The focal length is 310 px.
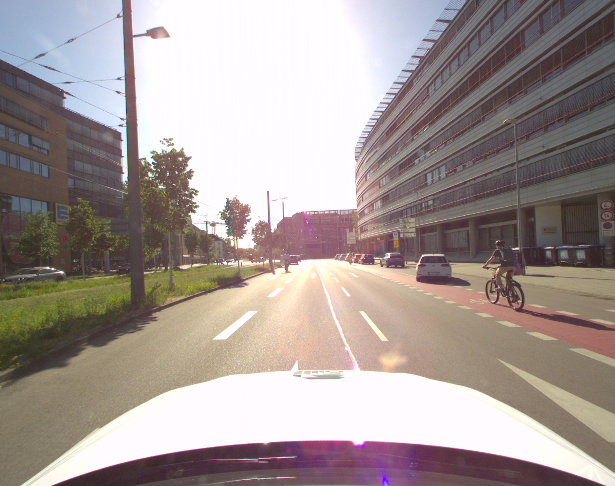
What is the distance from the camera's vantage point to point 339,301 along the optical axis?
10.2m

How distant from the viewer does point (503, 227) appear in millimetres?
26740

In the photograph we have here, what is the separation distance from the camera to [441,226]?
34837mm

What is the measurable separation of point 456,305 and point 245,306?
6.18 metres

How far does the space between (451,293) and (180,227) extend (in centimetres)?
1113

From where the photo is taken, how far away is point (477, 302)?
29.8ft

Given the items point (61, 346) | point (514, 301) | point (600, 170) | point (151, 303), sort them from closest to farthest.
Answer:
1. point (61, 346)
2. point (514, 301)
3. point (151, 303)
4. point (600, 170)

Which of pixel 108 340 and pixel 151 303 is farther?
pixel 151 303

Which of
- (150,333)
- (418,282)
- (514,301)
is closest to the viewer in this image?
(150,333)

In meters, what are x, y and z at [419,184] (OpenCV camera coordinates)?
(14.14, -7.26, 39.02)

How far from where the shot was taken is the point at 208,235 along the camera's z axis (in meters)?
57.6

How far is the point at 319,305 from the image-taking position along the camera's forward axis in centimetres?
951

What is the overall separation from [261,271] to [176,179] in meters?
14.8

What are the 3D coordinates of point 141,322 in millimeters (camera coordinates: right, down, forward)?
(-4030, 1904, 7582)

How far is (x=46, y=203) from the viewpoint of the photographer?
144ft

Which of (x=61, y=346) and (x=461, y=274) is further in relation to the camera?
(x=461, y=274)

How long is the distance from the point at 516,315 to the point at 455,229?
93.5 ft

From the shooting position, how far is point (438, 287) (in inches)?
516

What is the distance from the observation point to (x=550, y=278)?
46.9 feet

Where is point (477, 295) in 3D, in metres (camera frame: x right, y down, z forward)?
(5.83, 1.78, 10.42)

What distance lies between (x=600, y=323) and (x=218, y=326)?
7.96 meters

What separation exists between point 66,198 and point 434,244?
52.9m

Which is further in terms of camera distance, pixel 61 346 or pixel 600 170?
pixel 600 170
